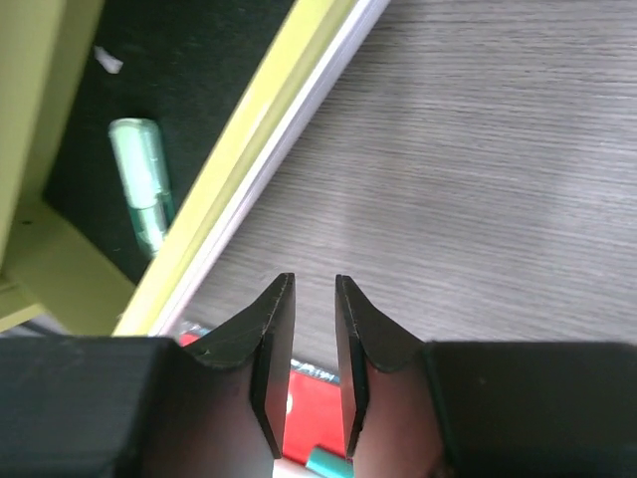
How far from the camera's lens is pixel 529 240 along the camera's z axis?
17.9cm

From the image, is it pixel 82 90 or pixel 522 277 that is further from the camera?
pixel 82 90

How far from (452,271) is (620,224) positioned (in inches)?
2.87

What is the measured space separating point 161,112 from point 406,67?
13.9 centimetres

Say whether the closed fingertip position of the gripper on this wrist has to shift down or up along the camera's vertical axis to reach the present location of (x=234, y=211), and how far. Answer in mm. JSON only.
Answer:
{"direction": "up", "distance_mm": 29}

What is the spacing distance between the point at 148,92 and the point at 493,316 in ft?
0.738

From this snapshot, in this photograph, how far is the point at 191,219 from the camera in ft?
0.509

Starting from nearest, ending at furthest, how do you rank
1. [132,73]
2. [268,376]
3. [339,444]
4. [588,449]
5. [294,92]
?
[588,449] → [268,376] → [294,92] → [132,73] → [339,444]

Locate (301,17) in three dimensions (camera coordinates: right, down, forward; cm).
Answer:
(-0.6, -6.7, 11.7)

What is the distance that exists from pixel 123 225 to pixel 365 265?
0.163 meters

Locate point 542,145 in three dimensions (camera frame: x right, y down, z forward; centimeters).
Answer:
(9.6, -4.0, 16.6)

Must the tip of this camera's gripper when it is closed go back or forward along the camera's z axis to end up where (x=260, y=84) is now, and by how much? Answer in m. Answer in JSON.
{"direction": "back", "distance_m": 0.022}

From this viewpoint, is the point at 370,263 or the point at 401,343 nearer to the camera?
the point at 401,343

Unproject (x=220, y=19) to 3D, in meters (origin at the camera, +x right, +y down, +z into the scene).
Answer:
(-0.050, -0.110, 0.195)

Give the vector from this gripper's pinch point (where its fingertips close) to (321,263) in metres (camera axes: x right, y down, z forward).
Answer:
(0.004, -0.004, 0.076)

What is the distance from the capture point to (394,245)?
205 mm

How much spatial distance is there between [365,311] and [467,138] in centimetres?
11.1

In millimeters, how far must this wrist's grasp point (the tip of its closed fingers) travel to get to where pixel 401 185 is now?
77

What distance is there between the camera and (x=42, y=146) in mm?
250

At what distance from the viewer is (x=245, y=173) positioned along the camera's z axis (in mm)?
143

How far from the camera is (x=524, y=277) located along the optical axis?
18.5 cm

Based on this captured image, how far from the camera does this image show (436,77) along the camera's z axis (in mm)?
175

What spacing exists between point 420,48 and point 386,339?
0.467ft

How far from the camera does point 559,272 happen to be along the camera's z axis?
0.178 m

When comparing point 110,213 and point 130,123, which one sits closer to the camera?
point 130,123

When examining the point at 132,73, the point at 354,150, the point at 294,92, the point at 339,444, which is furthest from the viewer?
the point at 339,444

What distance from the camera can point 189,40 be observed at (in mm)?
205
